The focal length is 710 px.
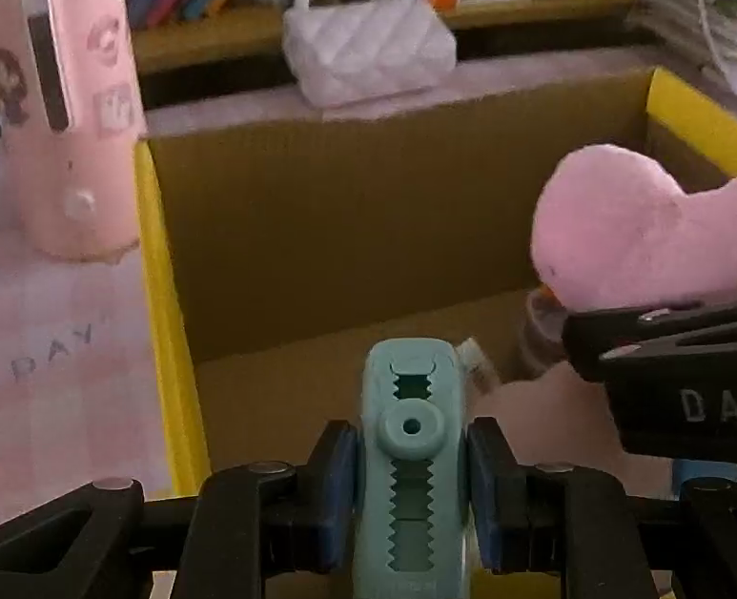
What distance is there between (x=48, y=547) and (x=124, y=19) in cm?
32.9

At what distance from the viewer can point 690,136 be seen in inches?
11.38

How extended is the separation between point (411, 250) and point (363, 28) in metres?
0.280

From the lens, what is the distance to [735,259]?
156 mm

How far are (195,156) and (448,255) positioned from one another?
12.5 cm

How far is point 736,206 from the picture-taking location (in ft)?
0.522

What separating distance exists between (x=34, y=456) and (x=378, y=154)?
197mm

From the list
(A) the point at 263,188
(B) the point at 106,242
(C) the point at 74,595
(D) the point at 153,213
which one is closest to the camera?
(C) the point at 74,595

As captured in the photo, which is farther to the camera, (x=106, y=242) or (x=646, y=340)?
(x=106, y=242)

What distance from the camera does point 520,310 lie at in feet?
1.131

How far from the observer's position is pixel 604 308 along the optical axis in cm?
17.2

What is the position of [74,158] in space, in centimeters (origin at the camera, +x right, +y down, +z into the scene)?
(-15.6, -7.2, 34.9)

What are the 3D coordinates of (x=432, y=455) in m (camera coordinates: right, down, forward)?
(0.012, 0.029, 0.132)

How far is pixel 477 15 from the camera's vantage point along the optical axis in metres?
0.611

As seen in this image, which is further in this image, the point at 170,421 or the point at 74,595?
the point at 170,421

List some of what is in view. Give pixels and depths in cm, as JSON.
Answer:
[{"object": "teal plastic toothed clip", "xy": [414, 480], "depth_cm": 13.0}]

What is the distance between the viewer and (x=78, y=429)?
0.971 feet

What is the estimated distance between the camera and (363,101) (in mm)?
534
